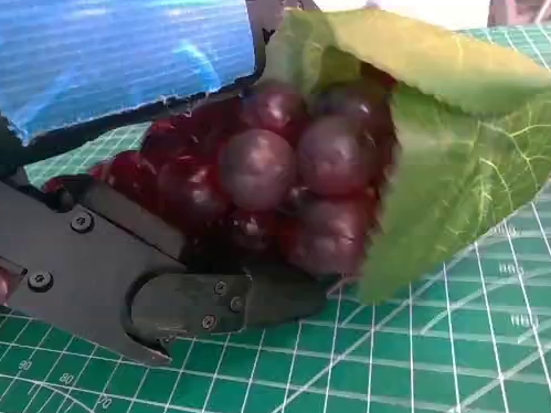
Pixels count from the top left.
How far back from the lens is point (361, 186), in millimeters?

around 96 mm

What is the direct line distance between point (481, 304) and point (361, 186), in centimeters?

around 5.6 cm

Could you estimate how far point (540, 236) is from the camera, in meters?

around 0.138 m

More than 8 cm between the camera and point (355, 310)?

yes

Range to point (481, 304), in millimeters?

around 122 mm

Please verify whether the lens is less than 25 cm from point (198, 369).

yes

